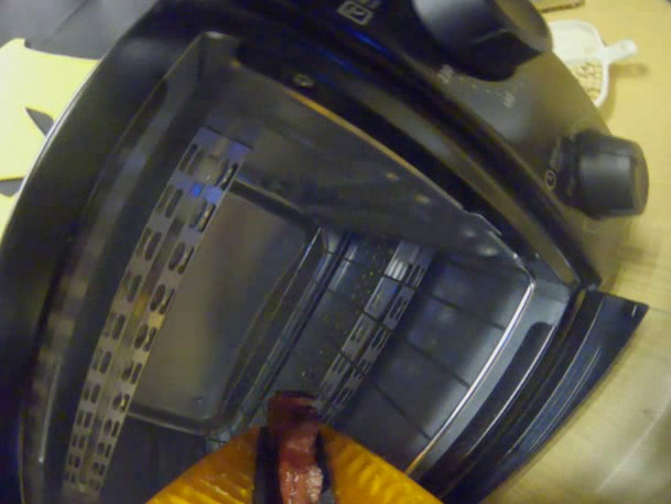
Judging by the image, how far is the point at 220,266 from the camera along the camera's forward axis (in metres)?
0.266

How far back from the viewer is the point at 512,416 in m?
0.115

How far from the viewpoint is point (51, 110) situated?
0.338 meters

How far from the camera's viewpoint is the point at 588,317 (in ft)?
0.363

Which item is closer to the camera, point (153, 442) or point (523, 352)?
point (523, 352)

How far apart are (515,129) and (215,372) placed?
0.284m

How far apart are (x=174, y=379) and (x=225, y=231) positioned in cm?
15.0

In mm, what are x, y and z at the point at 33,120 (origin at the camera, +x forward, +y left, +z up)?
(329, 412, 239)

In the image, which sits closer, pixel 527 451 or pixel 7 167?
pixel 527 451

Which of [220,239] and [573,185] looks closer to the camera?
[573,185]

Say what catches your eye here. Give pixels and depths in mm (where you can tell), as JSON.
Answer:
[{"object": "door", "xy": [545, 373], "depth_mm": 114}, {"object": "perforated side panel", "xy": [128, 330]}, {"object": "black toaster oven", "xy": [194, 32]}]

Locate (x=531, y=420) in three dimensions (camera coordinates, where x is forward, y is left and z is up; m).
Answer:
(0.111, -0.082, -0.073)

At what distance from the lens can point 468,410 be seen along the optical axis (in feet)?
0.412

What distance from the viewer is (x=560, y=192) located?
3.38 inches

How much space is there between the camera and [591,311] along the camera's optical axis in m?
0.110

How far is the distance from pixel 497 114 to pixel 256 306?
0.243 metres

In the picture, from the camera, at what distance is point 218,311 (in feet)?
0.878

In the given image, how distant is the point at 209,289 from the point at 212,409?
0.408 feet
